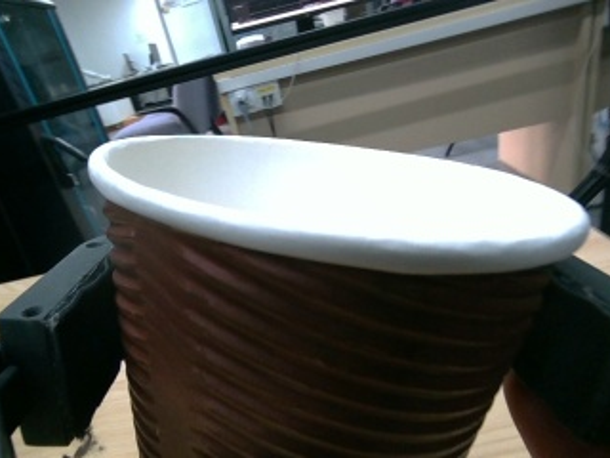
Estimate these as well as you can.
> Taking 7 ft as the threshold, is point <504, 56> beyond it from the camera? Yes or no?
No.
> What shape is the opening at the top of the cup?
Round, seen as an oval
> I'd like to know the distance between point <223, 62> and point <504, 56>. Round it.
3 ft.
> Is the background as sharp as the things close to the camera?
No, the background is blurrier than the things up close.
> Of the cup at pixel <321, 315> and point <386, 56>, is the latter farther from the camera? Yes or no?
Yes.
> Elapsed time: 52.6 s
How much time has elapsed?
The elapsed time is 52.6 s.
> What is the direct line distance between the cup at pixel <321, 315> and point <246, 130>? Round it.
5 ft.
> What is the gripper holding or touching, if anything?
A brown paper cup with a white rim
